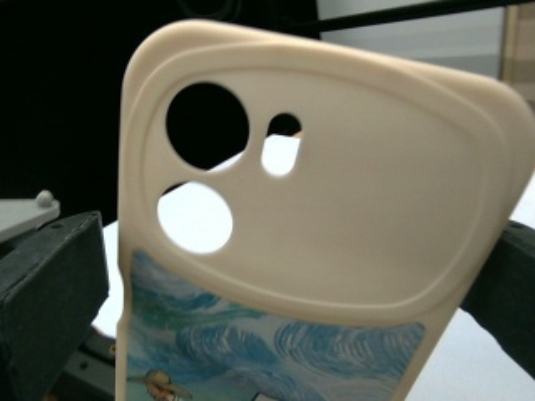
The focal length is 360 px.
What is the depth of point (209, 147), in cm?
159.5
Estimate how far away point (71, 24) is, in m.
1.141
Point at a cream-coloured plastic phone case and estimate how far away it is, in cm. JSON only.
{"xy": [303, 313], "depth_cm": 9.0}
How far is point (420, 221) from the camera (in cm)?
8.1
